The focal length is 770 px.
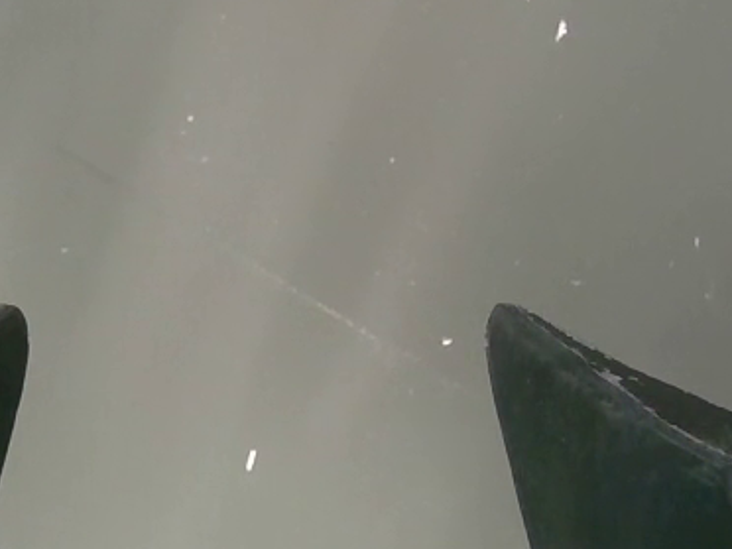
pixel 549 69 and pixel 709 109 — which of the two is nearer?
pixel 709 109

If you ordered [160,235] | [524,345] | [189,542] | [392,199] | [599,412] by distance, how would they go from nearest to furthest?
[599,412] → [524,345] → [392,199] → [189,542] → [160,235]

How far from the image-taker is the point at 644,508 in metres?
0.095

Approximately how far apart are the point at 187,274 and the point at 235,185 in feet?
0.139

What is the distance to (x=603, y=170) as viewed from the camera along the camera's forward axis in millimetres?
241

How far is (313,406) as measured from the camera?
28.1cm

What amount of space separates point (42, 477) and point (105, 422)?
0.158 ft

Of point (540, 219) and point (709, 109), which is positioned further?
point (540, 219)

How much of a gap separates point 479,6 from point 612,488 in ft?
0.660

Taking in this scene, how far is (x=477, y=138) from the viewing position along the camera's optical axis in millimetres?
261

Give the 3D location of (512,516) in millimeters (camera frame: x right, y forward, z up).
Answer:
(43, 245, -73)

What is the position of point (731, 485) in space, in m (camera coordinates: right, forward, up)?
(0.034, 0.078, -0.020)

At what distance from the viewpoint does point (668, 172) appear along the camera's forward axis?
23.2 centimetres

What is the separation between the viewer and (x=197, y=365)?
30.9cm

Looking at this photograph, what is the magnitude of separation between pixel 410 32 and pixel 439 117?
0.116 feet

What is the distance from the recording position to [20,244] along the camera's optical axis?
0.371 meters

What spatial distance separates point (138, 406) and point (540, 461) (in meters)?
0.232

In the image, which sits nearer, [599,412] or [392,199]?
[599,412]

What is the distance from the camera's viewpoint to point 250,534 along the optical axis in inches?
11.36

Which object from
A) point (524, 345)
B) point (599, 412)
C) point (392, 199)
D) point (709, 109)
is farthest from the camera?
point (392, 199)

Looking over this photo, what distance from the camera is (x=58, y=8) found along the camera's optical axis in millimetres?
376

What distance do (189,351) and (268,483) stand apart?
0.205ft

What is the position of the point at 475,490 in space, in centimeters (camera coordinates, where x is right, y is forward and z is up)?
(3.3, 25.1, -6.7)
